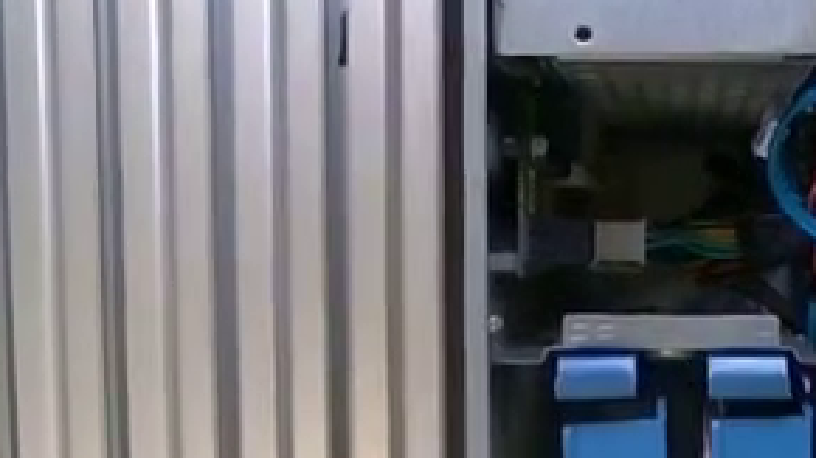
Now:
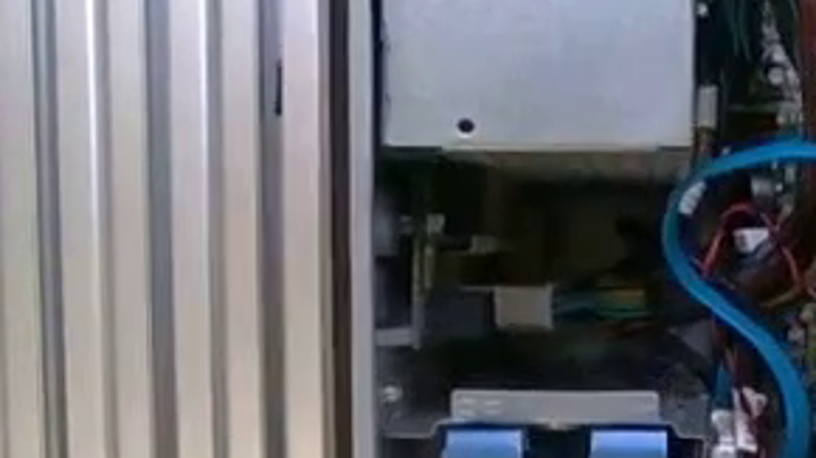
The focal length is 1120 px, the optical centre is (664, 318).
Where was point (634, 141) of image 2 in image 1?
[759, 49]
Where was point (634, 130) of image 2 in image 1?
[759, 37]
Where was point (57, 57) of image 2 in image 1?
[119, 5]
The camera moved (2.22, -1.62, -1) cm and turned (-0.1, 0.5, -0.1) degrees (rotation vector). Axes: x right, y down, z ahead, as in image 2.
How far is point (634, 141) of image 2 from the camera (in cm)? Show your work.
Same point in image 1: (759, 49)
Lens distortion: small
Corrected for the turn = (759, 49) rotated by (0.1, -0.5, 0.1) degrees = (750, 47)
Parallax in x = 750 − 634 = 116 px
Pixels from centre = 750 − 664 = 86 px
Depth = (focal length × move right − pixels from centre × move ahead) / parallax = (1120 × 2.22 − 86 × (-1)) / 116 = (2486.4 − (-86)) / 116 = 2572.4 / 116 = 22.2 cm
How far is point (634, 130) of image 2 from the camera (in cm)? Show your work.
Same point in image 1: (759, 37)
Lens distortion: small
Corrected for the turn = (759, 37) rotated by (0.1, -0.5, 0.1) degrees = (750, 35)
Parallax in x = 750 − 634 = 116 px
Pixels from centre = 750 − 664 = 86 px
Depth = (focal length × move right − pixels from centre × move ahead) / parallax = (1120 × 2.22 − 86 × (-1)) / 116 = (2486.4 − (-86)) / 116 = 2572.4 / 116 = 22.2 cm
